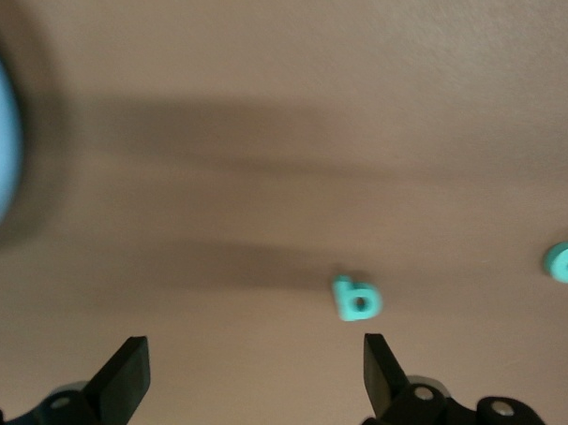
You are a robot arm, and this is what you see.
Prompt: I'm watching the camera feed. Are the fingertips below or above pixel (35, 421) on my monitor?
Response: above

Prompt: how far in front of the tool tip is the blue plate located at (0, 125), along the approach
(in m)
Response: about 0.05 metres

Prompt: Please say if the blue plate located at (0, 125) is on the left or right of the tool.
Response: left

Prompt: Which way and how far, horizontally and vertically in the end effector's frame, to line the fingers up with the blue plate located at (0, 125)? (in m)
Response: left: 0.15 metres and up: 0.10 metres

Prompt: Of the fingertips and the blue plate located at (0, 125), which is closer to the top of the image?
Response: the blue plate located at (0, 125)

